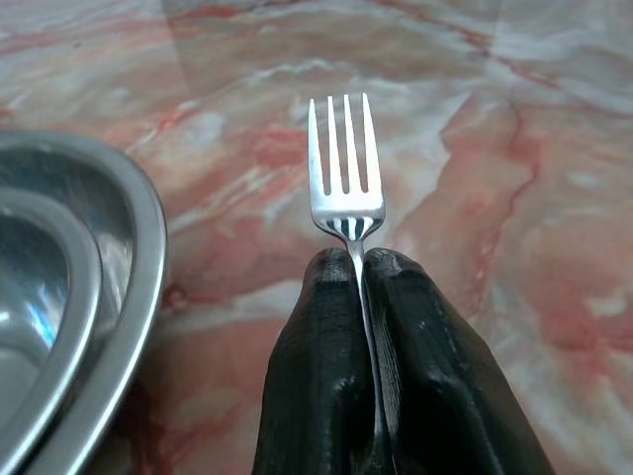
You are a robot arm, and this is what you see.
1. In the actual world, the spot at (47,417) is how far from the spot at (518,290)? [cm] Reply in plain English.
Close to 13.7 cm.
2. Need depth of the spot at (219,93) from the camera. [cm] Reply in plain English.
Depth: 26.5 cm.
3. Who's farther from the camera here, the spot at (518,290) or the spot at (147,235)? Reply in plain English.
The spot at (518,290) lies farther out.
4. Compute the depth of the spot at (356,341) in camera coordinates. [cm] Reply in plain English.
Maybe 6.3 cm.
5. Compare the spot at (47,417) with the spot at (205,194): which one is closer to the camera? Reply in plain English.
I'd say the spot at (47,417).
